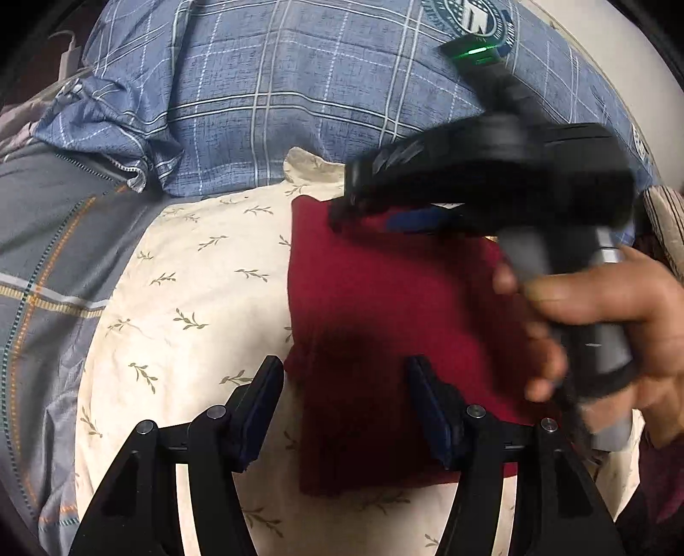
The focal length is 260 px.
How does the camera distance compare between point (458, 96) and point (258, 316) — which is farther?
point (458, 96)

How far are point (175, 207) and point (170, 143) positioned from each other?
80 millimetres

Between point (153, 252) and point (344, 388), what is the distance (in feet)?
0.64

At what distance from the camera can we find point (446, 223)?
185mm

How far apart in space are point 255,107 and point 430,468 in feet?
1.13

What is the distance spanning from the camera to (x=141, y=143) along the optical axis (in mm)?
186

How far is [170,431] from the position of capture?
66mm

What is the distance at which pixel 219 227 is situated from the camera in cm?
20.6

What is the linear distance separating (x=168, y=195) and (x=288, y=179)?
15.3cm

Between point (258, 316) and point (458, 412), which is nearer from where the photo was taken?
point (458, 412)

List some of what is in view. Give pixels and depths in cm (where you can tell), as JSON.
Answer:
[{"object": "cream leaf-print cloth", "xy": [192, 278], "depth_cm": 16.8}, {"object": "dark red garment", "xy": [385, 300]}]

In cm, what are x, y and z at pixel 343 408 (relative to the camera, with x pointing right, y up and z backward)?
(-0.1, -6.4, -13.3)

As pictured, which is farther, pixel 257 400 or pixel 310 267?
pixel 310 267

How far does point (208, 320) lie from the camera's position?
0.490ft

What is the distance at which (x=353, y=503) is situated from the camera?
0.10 m

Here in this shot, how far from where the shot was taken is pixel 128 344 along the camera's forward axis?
12.8cm

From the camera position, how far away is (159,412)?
0.11 m

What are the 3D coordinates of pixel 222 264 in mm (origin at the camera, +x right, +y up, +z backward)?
(-90, 20, -180)
